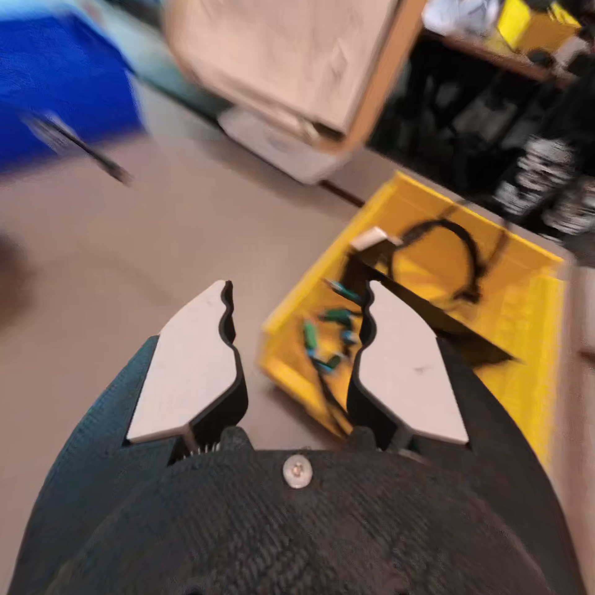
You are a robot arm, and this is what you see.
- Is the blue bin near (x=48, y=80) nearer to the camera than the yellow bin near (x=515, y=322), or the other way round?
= yellow bin
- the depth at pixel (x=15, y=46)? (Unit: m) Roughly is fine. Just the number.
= 0.41
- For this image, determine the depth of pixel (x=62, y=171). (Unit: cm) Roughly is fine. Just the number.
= 38
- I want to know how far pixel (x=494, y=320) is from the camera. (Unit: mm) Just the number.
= 312
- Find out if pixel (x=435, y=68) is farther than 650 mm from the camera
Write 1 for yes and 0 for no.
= 1
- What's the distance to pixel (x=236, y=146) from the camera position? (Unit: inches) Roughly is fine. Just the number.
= 18
